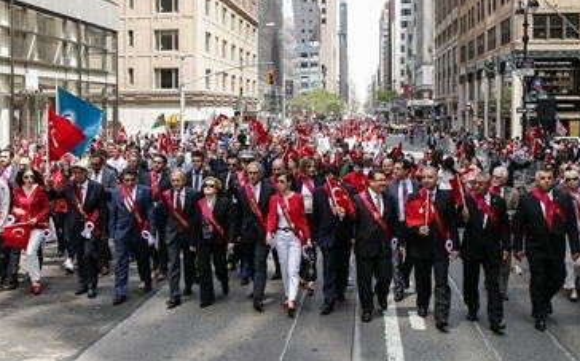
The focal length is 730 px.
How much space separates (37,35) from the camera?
31.1 metres

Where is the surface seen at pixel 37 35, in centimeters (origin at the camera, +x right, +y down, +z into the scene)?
(-1092, -627, 3106)

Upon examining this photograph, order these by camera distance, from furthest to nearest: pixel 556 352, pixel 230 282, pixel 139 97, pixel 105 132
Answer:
pixel 139 97 > pixel 105 132 > pixel 230 282 > pixel 556 352

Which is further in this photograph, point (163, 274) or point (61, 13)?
point (61, 13)

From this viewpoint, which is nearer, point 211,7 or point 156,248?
point 156,248

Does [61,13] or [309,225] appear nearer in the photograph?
[309,225]

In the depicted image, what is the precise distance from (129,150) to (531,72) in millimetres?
22382

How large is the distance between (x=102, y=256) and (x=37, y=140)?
65.7 ft

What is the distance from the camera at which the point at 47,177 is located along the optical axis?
1235 cm

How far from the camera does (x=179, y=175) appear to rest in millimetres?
9643

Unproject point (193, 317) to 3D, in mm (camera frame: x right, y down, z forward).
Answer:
(-1205, 1706, 9137)

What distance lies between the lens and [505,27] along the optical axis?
2071 inches

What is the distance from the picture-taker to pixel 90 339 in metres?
8.14

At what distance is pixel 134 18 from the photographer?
6005 centimetres

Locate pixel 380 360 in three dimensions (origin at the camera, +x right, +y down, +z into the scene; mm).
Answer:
(909, 1822, 7492)

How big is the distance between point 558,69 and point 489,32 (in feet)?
35.3

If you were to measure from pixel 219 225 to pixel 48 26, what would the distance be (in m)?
25.8

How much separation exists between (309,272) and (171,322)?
2578 millimetres

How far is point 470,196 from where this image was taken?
8.78m

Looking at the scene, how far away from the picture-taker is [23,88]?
30084 millimetres

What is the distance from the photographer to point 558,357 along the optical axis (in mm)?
7686

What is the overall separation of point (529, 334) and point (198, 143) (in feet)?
68.6

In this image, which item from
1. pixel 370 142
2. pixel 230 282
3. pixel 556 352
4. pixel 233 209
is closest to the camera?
pixel 556 352
